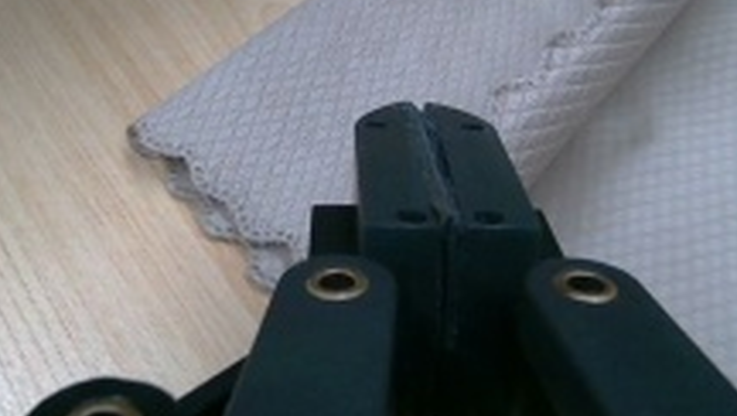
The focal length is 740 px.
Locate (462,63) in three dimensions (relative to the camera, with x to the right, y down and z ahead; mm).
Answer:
(21, -33, 168)

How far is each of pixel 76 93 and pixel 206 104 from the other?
32mm

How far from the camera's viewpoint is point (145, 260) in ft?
0.479

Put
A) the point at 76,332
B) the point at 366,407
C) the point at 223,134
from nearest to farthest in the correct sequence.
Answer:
the point at 366,407, the point at 76,332, the point at 223,134

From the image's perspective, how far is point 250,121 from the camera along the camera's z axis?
0.527 ft

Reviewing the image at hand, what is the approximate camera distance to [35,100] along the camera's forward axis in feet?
0.554

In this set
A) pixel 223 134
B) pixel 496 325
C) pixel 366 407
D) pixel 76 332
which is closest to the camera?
pixel 366 407

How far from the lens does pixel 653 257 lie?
5.22 inches

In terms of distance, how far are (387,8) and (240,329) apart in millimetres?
86

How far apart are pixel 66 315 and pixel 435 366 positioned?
0.087 metres

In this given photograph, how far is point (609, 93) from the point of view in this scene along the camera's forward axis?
159 millimetres

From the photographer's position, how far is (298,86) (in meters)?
0.166

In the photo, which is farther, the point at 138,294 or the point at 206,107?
the point at 206,107

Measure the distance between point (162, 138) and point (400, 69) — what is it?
0.182ft

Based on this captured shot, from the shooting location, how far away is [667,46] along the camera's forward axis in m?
0.169

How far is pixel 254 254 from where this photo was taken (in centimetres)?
14.3

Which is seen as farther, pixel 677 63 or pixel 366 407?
pixel 677 63

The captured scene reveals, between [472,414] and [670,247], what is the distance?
6.9cm

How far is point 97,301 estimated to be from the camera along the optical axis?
0.142m

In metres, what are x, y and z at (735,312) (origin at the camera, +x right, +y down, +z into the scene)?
(0.060, 0.017, 0.124)

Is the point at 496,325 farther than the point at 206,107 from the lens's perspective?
No

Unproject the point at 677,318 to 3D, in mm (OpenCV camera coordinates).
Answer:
(50, 18, 123)

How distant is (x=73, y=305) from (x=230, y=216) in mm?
34
